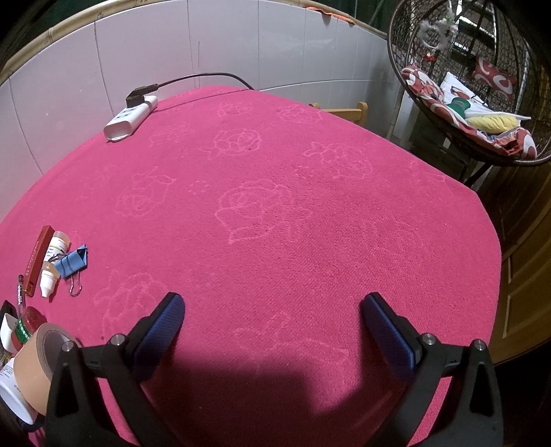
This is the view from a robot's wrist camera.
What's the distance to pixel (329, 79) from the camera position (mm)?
663

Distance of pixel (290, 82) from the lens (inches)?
21.7

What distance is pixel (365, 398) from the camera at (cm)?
7.7

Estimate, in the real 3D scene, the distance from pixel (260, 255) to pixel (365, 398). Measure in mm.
106

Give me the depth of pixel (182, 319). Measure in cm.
10.3

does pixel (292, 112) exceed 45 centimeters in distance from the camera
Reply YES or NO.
NO

